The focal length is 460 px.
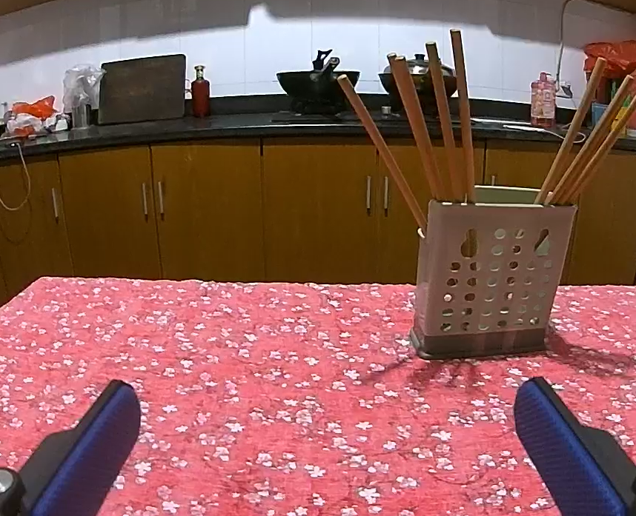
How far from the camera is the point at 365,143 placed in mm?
1435

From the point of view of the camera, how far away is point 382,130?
1420 mm

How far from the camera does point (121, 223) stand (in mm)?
1499

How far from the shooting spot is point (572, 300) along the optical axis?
0.488m

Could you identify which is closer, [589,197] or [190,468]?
[190,468]

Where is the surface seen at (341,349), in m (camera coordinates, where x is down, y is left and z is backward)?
(0.082, -0.021, -0.405)

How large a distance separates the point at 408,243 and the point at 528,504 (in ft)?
4.445

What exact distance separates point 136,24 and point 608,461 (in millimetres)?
2225

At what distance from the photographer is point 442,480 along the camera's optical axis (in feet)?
0.821

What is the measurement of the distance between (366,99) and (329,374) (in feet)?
5.731

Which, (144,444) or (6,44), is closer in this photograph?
(144,444)

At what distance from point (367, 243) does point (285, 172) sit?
370mm

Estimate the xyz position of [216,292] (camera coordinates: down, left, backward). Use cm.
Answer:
(4.0, 11.7, -51.6)

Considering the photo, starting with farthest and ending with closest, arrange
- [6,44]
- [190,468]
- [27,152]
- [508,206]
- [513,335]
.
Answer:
1. [6,44]
2. [27,152]
3. [513,335]
4. [508,206]
5. [190,468]

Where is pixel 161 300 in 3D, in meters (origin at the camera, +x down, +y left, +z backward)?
(0.048, 0.178, -0.495)

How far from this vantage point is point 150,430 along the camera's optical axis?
0.959 feet

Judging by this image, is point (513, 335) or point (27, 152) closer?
point (513, 335)

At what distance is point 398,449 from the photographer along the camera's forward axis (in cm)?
28.1

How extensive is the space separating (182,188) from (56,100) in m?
1.067

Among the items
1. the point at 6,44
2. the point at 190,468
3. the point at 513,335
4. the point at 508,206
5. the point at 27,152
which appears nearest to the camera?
the point at 190,468

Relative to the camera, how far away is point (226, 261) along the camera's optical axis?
5.114ft

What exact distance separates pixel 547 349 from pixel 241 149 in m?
1.220

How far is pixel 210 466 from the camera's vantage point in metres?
0.264
